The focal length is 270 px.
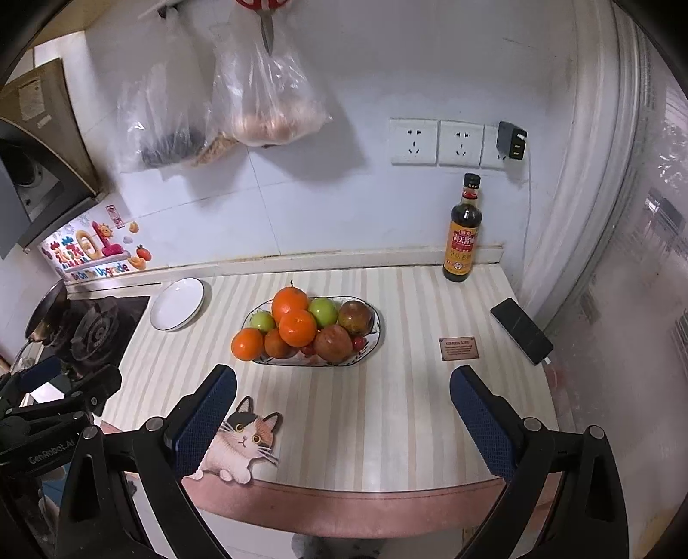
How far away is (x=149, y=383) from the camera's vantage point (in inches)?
18.41

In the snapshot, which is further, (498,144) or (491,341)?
(491,341)

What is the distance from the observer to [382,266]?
62.9cm

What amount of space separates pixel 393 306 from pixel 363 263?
0.14 meters

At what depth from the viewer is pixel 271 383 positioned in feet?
1.51

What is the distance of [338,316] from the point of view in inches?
18.87

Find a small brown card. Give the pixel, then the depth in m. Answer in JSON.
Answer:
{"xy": [459, 347], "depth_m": 0.463}

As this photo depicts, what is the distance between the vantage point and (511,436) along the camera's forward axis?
0.202 ft

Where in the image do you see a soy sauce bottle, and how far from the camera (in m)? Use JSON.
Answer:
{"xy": [462, 234], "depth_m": 0.476}

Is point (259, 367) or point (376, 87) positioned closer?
point (376, 87)

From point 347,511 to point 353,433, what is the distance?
13.3 centimetres

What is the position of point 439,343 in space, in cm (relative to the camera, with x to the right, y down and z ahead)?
(18.5, 9.6, 47.5)

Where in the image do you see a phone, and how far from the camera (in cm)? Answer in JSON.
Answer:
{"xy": [520, 330], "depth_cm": 45.4}

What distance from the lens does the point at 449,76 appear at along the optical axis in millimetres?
303

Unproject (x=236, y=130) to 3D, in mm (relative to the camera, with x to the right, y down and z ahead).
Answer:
(-151, -231, 306)

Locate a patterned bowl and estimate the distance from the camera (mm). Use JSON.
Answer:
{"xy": [374, 339], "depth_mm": 475}

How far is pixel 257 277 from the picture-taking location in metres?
0.66

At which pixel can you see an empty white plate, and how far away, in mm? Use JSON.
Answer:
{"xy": [177, 303], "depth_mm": 620}

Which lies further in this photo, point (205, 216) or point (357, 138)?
point (205, 216)

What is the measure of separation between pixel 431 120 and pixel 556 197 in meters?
0.28

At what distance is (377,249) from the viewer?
60.8cm

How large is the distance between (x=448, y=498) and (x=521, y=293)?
477 mm
